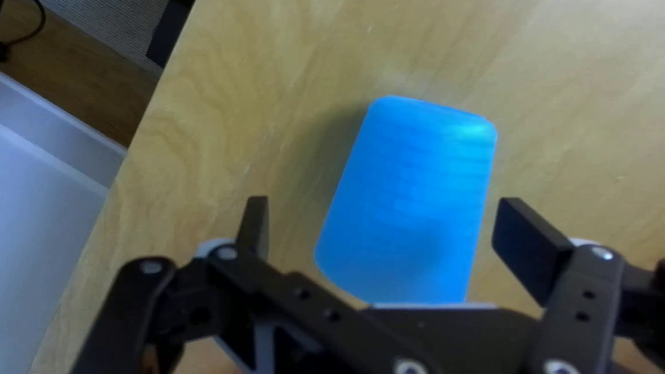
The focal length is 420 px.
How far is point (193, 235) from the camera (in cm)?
26.8
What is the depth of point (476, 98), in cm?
21.7
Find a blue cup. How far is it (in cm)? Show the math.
Location: (396, 245)
Edge pixels: (337, 189), (481, 220)
Size in pixels = √((481 − 337)² + (220 − 189)²) = 147 px
Physical size ≈ 6.3 cm
Distance = focal length × physical size / size in pixels = 420 × 6.3 / 147 = 18.0 cm
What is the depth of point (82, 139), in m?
1.075
